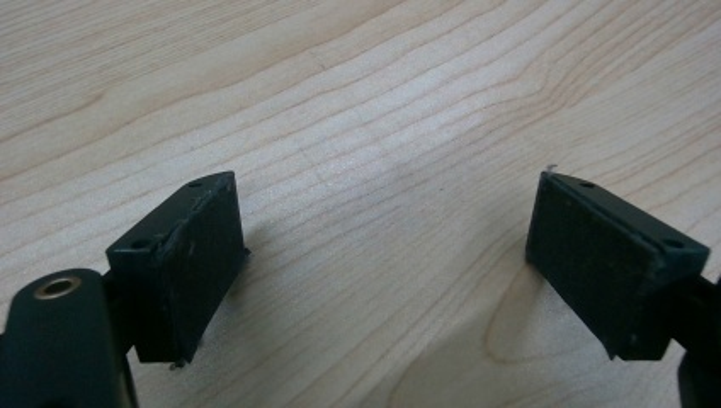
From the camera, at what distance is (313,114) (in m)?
0.136

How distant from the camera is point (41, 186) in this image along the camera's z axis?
12.7 cm

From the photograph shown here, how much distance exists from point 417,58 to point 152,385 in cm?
14.3

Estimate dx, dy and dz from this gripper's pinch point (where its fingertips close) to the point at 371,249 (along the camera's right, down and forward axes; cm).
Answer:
(-0.6, 1.3, 0.9)

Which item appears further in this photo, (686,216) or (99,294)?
(686,216)

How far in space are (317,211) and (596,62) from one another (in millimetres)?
125

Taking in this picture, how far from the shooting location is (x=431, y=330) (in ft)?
0.372

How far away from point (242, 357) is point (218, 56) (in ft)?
0.366

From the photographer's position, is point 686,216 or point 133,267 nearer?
point 133,267

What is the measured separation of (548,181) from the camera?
93 mm

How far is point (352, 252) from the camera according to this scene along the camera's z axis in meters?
0.120

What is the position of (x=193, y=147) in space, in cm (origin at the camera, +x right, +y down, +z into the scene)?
(-6.0, -2.1, 13.2)

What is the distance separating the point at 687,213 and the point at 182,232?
15.6cm

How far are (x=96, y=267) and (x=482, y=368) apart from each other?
126 mm

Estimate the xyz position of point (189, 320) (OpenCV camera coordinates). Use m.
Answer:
(-0.036, 0.024, 0.076)

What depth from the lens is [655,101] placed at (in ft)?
0.457

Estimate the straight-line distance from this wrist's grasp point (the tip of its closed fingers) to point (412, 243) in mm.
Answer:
16

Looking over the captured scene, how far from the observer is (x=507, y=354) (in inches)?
4.39

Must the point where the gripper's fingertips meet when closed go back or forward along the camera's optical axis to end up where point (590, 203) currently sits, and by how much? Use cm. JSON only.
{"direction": "back", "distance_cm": 3.0}

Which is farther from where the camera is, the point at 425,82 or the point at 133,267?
the point at 425,82

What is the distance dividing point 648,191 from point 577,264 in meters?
0.068

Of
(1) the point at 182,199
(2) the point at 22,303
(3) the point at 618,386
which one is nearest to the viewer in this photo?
(2) the point at 22,303

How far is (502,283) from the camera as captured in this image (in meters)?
0.118

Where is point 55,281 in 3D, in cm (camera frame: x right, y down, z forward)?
(-5.6, 1.4, 6.7)

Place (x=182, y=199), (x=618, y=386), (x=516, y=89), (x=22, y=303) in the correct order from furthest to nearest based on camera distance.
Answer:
(x=516, y=89) > (x=618, y=386) > (x=182, y=199) > (x=22, y=303)

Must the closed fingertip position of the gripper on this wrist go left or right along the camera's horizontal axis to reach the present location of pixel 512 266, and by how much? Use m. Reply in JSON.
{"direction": "right", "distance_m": 0.039}

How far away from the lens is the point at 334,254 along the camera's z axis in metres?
0.120
